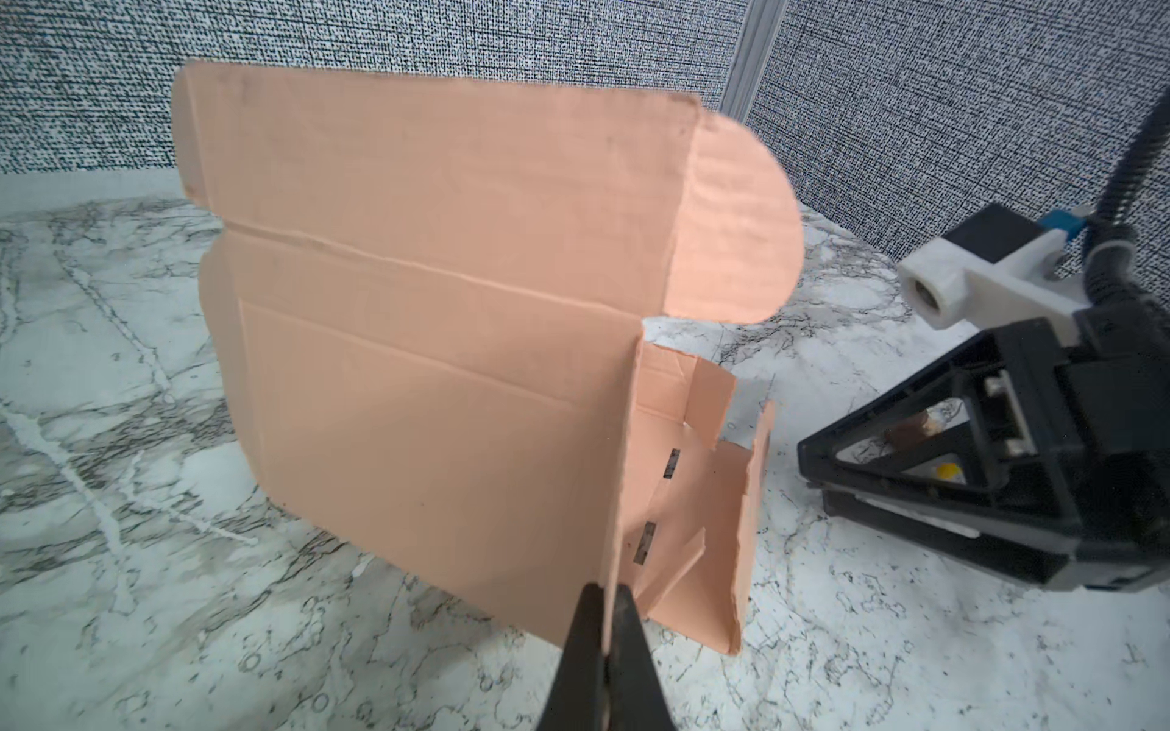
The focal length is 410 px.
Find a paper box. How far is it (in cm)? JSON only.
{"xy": [465, 229], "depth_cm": 9.0}
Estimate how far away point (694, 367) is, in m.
0.243
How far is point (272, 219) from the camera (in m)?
0.102
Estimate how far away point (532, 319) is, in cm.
9.5
